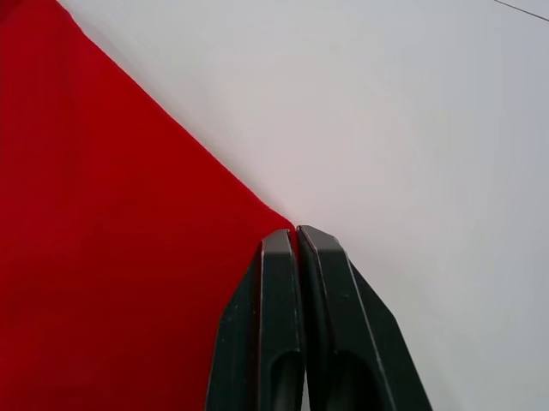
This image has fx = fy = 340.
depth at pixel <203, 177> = 11.5 centimeters
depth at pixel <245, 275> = 7.2 centimeters
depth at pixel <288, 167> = 11.4 centimeters
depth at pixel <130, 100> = 13.0 centimeters
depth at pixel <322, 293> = 6.4 centimeters
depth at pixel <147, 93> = 13.2 centimeters
